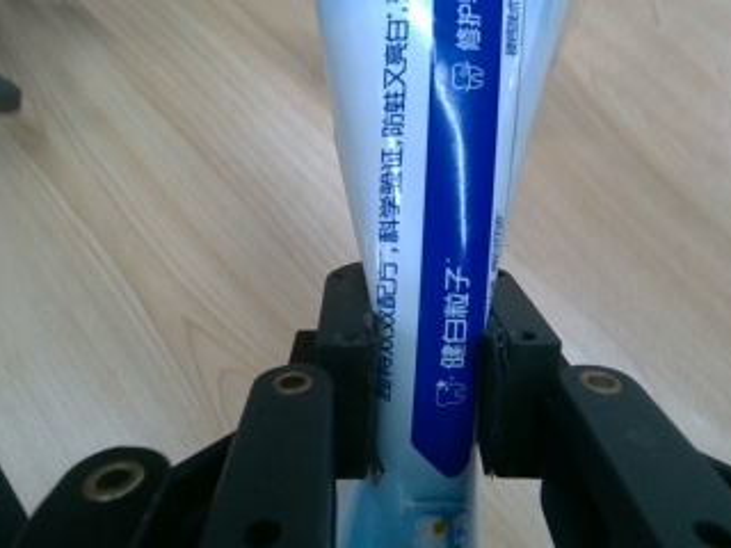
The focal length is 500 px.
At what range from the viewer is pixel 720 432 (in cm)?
19.9

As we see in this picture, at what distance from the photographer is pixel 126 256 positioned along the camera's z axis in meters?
0.244

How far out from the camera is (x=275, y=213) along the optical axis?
245 mm

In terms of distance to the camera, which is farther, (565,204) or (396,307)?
(565,204)

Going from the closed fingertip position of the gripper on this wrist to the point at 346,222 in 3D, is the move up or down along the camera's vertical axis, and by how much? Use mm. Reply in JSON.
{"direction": "up", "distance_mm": 31}

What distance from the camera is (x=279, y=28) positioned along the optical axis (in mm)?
278

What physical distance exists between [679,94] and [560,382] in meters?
0.242

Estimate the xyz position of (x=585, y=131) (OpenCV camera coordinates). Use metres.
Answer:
(0.109, -0.071, 0.244)

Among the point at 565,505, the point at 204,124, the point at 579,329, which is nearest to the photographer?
the point at 565,505

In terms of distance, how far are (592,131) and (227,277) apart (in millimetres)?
193

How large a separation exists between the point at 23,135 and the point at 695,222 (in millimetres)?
345

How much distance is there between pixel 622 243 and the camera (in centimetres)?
22.6

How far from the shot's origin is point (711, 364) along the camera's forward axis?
0.680 ft

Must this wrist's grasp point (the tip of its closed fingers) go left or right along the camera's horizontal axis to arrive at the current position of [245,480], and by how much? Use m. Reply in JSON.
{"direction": "left", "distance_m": 0.023}

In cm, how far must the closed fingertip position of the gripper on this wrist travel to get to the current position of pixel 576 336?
13.3

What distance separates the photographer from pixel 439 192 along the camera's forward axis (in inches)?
3.02

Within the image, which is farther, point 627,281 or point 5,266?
point 5,266

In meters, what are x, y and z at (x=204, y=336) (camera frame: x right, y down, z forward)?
(-0.074, 0.029, 0.229)

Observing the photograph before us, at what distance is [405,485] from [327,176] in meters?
0.188

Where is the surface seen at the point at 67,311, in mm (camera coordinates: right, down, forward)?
(-143, 18, 238)

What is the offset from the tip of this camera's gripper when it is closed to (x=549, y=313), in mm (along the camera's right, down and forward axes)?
(71, 11, 107)

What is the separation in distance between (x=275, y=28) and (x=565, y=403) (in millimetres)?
273

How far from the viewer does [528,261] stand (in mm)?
227

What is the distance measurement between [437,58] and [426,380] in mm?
50

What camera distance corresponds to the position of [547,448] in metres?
0.075

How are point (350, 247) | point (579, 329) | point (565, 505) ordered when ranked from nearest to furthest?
point (565, 505) < point (579, 329) < point (350, 247)

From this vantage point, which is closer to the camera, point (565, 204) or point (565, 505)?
point (565, 505)
